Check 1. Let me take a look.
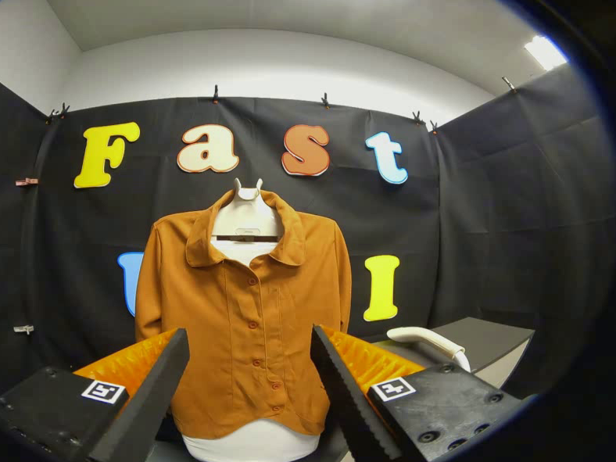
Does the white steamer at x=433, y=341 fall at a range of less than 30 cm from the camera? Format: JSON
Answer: {"estimate": false}
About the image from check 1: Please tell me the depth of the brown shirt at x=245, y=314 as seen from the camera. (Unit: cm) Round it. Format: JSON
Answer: {"estimate_cm": 44}
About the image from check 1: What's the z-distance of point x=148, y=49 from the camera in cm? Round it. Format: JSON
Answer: {"estimate_cm": 86}
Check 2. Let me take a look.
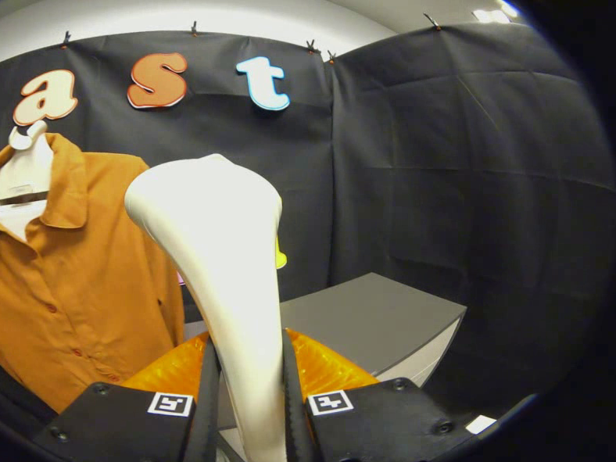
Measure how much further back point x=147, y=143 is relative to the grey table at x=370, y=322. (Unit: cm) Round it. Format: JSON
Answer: {"estimate_cm": 14}
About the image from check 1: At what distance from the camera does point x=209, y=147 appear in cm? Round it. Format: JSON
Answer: {"estimate_cm": 86}
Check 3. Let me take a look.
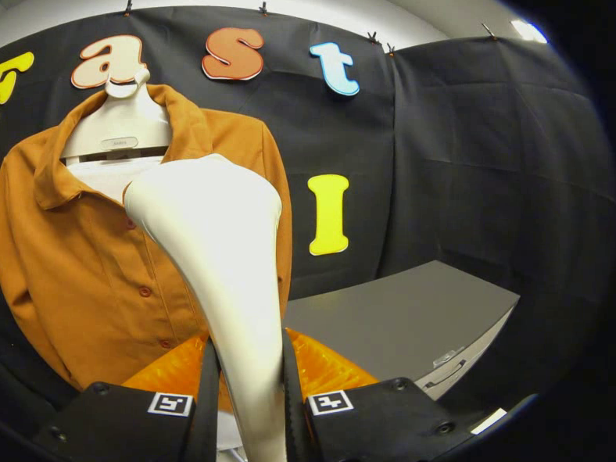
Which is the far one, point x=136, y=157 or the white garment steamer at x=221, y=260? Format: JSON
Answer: {"estimate": "point x=136, y=157"}
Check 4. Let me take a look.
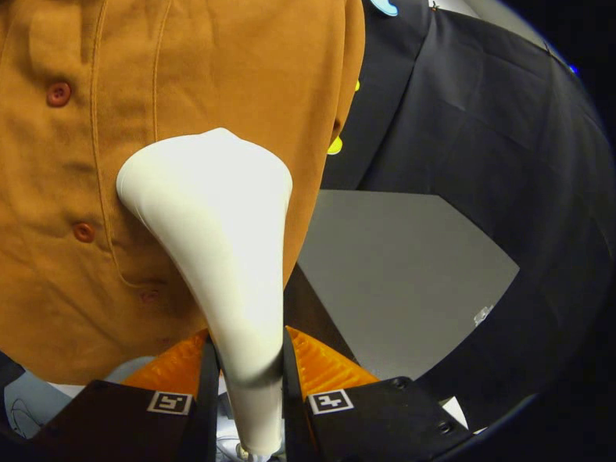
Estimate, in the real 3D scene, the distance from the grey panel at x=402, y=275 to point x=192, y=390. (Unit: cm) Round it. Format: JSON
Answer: {"estimate_cm": 26}
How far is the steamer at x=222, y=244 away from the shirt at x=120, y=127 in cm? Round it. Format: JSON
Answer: {"estimate_cm": 9}
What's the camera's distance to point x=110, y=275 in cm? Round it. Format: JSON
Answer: {"estimate_cm": 14}
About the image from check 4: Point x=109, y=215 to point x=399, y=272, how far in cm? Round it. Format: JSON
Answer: {"estimate_cm": 29}
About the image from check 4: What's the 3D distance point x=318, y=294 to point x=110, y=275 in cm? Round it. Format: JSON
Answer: {"estimate_cm": 17}
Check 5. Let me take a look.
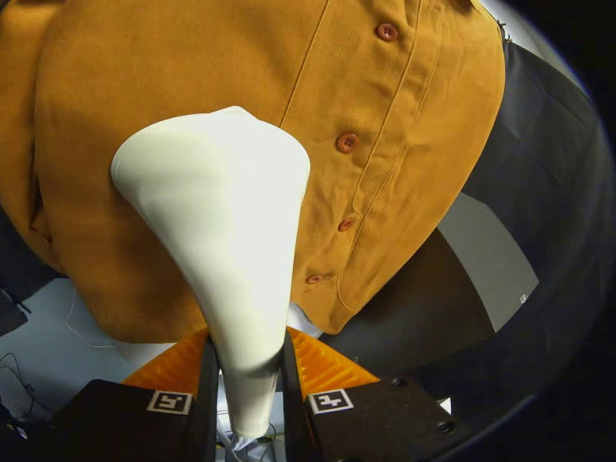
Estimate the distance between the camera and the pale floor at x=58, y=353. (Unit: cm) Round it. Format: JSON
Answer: {"estimate_cm": 53}
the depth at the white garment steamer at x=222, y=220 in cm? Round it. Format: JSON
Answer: {"estimate_cm": 11}
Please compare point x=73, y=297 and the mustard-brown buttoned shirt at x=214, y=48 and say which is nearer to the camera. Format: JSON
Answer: {"estimate": "mustard-brown buttoned shirt at x=214, y=48"}
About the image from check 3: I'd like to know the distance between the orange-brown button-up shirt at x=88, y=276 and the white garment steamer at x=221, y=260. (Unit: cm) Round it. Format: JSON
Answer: {"estimate_cm": 25}
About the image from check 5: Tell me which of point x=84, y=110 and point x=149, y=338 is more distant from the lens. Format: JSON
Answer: {"estimate": "point x=149, y=338"}
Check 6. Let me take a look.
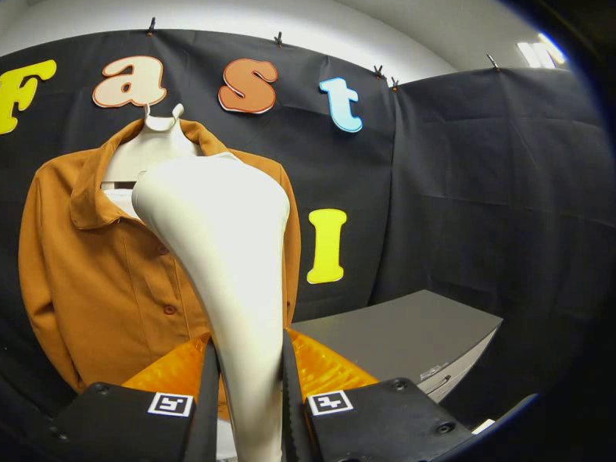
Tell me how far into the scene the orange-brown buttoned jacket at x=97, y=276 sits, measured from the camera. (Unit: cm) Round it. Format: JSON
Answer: {"estimate_cm": 24}
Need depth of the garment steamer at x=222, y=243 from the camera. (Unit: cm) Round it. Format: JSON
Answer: {"estimate_cm": 11}
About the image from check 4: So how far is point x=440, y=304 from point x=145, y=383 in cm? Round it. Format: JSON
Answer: {"estimate_cm": 28}
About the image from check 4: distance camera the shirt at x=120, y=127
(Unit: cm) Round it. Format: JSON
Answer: {"estimate_cm": 10}
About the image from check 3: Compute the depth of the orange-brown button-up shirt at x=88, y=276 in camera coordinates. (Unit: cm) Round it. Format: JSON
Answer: {"estimate_cm": 22}
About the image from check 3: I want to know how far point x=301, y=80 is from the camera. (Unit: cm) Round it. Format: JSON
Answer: {"estimate_cm": 74}
